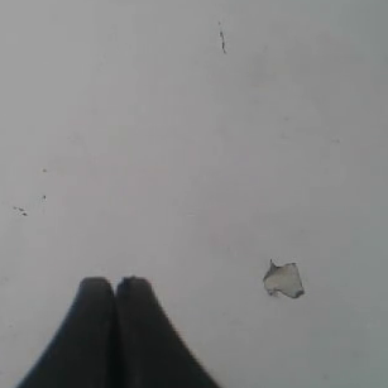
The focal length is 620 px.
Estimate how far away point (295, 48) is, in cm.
44.4
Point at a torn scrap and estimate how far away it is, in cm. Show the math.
Pixel: (283, 279)
Endpoints: (263, 277), (302, 282)
Size in the image = sqrt((302 - 263)^2 + (282 - 277)^2) = 39 px
Real size ≈ 1.9 cm
Depth = focal length * real size / size in the image = 620 * 1.9 / 39 = 30.2 cm
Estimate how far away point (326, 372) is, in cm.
27.3
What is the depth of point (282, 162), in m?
0.365
